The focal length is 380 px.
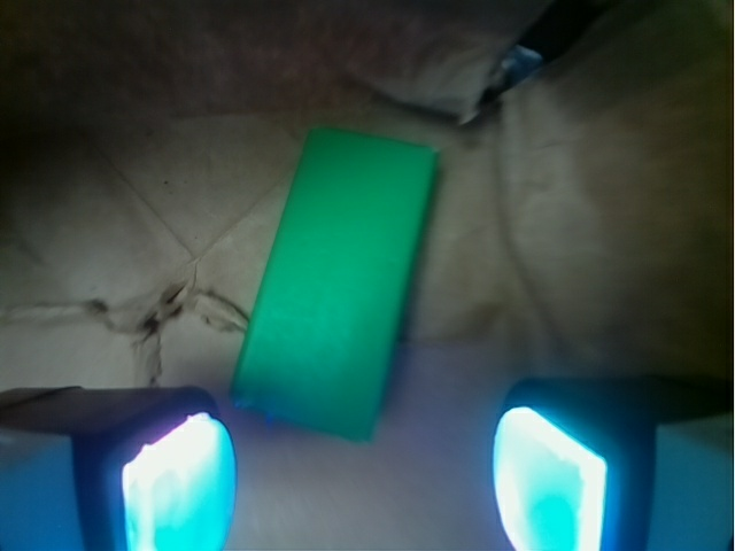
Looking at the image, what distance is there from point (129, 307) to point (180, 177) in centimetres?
3.6

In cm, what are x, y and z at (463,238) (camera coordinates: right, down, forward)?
(2.7, -1.0, 9.0)

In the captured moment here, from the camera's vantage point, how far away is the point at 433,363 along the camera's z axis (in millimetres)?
86

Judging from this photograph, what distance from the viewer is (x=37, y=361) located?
3.55 inches

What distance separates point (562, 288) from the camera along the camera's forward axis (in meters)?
0.089

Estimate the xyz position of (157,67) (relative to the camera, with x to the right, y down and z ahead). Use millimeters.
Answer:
(-49, -55, 93)

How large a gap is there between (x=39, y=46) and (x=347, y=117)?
0.080 metres

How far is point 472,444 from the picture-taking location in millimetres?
82

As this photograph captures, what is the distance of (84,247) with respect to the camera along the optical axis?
93mm

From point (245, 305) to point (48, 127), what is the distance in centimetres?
7.5

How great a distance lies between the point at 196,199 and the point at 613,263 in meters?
0.104

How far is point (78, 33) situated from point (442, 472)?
135mm

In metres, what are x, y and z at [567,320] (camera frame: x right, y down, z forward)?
(0.051, 0.009, 0.087)

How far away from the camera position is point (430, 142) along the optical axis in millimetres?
95

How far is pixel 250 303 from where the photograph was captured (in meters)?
0.091

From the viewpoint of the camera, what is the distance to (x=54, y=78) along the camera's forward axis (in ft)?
0.295

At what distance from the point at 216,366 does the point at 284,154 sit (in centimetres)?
5.6

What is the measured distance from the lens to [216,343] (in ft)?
0.295
